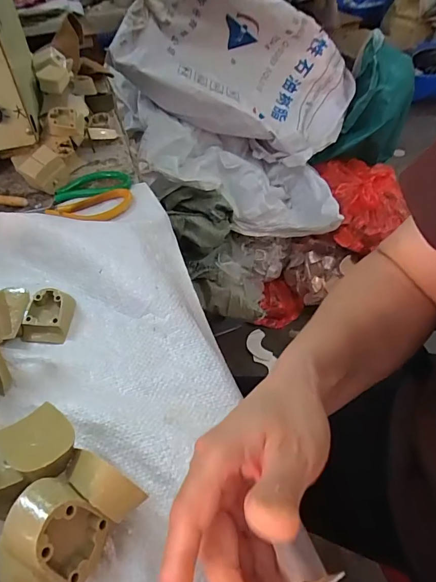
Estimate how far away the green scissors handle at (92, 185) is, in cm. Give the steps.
Endpoints: (53, 195), (131, 178)
Actual span ≈ 10.5 cm
Apparent span = √((131 - 53)² + (195 - 178)²) = 80 px
Focal length ≈ 400 px
Distance = focal length × actual span / apparent span = 400 × 10.5 / 80 = 52.5 cm
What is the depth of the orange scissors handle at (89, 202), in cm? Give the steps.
Endpoints: (47, 214), (130, 190)
Actual span ≈ 10.6 cm
Apparent span = √((130 - 47)² + (214 - 190)²) = 86 px
Distance = focal length × actual span / apparent span = 400 × 10.6 / 86 = 49.3 cm
